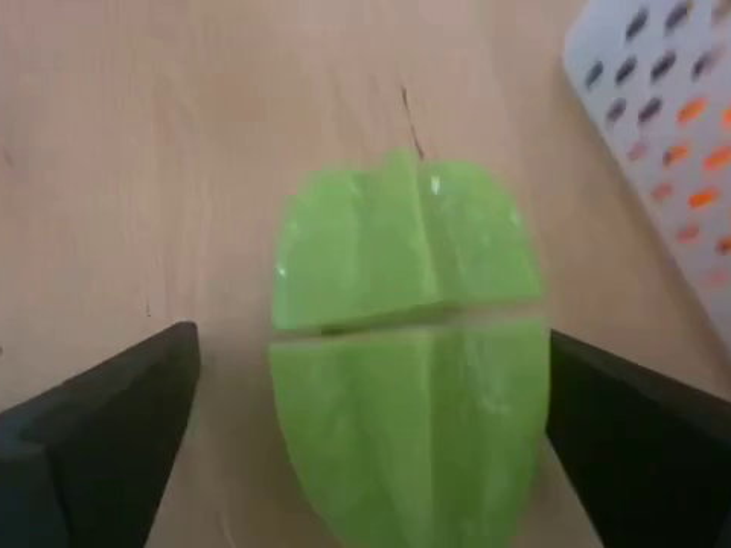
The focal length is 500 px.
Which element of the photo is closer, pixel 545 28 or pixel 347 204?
pixel 347 204

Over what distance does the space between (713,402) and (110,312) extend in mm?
115

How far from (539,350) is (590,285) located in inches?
2.16

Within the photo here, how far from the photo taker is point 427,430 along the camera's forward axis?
0.078m

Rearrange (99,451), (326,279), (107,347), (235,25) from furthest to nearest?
(235,25) → (107,347) → (326,279) → (99,451)

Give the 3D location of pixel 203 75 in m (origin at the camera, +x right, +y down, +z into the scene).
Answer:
(-0.044, -0.053, 0.128)

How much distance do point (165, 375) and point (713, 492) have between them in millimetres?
82

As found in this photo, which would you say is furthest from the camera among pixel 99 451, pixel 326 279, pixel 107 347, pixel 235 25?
pixel 235 25

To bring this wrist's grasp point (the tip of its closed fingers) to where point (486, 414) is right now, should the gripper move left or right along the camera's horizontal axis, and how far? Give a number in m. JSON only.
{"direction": "right", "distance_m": 0.019}

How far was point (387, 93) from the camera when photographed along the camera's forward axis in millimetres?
135

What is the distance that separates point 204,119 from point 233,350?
2.40 inches

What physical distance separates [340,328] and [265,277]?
0.041 metres

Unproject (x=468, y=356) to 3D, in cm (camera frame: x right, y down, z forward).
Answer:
(1.6, 1.3, 8.0)

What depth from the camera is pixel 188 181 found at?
0.120 metres

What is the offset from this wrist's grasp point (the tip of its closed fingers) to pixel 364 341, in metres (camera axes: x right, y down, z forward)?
(0.000, -0.007, -0.030)

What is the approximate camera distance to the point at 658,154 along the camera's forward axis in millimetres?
121

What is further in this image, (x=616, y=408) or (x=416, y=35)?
(x=416, y=35)

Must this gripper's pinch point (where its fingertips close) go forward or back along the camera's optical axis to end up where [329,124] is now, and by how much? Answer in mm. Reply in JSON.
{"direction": "forward", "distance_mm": 20}

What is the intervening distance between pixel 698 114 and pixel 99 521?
0.432 ft

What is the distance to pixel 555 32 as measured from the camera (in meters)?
0.148

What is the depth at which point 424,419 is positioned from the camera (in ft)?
0.256

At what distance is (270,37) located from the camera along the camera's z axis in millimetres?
134

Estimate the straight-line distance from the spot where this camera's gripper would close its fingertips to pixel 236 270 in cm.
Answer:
3.7

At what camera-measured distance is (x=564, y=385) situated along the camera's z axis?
0.099m

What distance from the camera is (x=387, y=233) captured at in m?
0.082

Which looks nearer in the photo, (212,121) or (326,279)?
(326,279)

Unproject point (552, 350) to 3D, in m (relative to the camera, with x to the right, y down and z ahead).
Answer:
(0.037, 0.015, 0.101)
